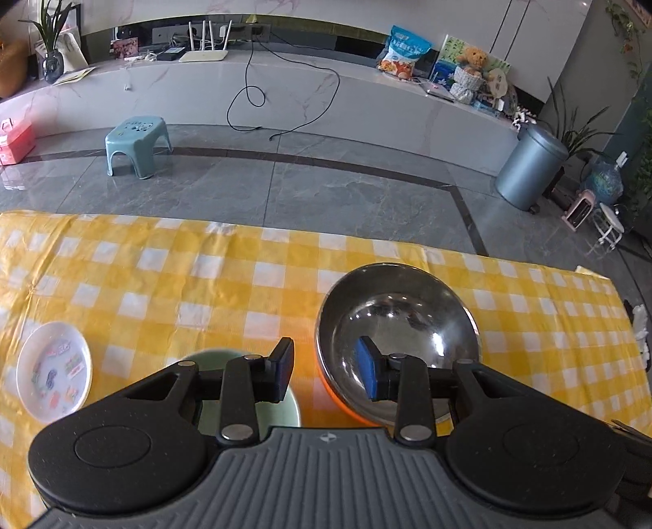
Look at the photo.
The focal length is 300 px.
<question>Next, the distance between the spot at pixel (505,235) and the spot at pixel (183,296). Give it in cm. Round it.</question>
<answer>123 centimetres</answer>
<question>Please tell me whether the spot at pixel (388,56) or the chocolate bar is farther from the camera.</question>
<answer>I can't answer that: there isn't a chocolate bar in the photo.</answer>
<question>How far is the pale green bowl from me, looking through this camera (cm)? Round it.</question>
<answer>18 centimetres</answer>
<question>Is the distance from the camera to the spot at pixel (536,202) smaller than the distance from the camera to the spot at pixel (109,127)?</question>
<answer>No</answer>
